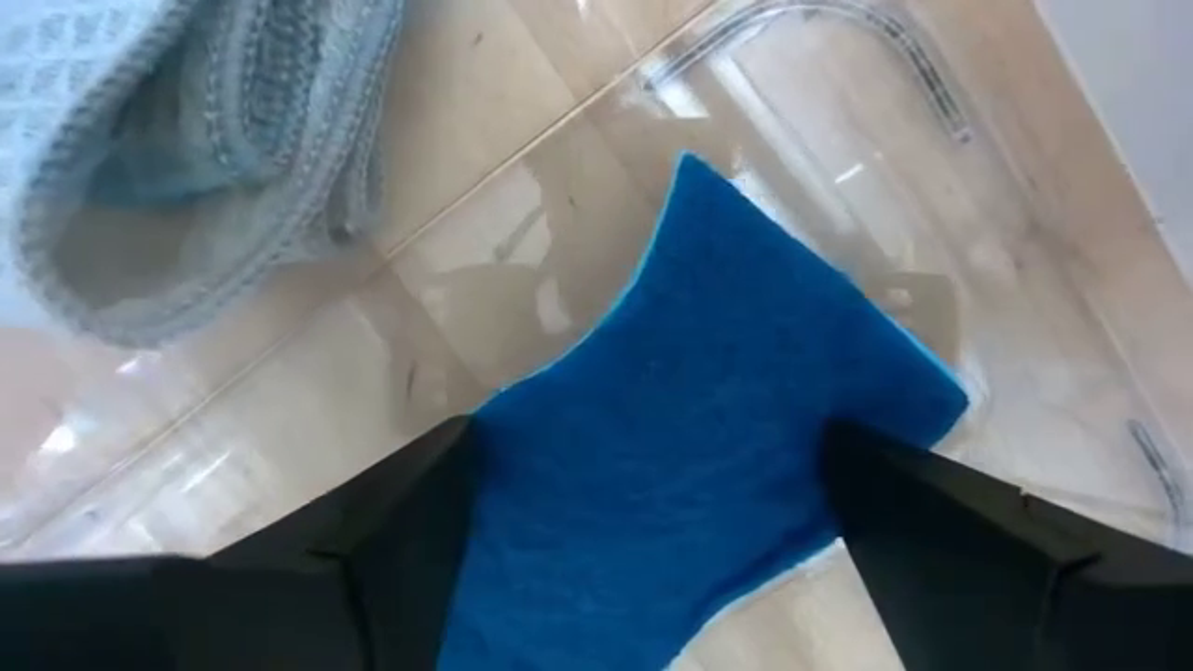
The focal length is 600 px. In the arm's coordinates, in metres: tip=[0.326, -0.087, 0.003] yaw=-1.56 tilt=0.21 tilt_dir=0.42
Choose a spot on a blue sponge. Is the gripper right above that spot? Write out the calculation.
Blue sponge: at (699, 429)
Spot straight below the gripper: (657, 440)
Offset right in the image ≈ 0.007 m
Offset up in the image ≈ 0.004 m
Image right, in the arm's axes = (cos(yaw), sin(yaw)) = (cos(-1.56), sin(-1.56)) = (0.011, -1.000)
Image up, in the arm's axes = (-sin(yaw), cos(yaw)) = (1.000, 0.011)
Move = offset right × image right + offset up × image up = 0.007 × (0.011, -1.000) + 0.004 × (1.000, 0.011) = (0.004, -0.007) m
New position = tip + move = (0.326, -0.087) + (0.004, -0.007) = (0.330, -0.094) m
Length of the move = √(0.004² + (-0.007)²) = 0.008 m
Lined up (within 0.02 m)? 0.008 < 0.02, so yes
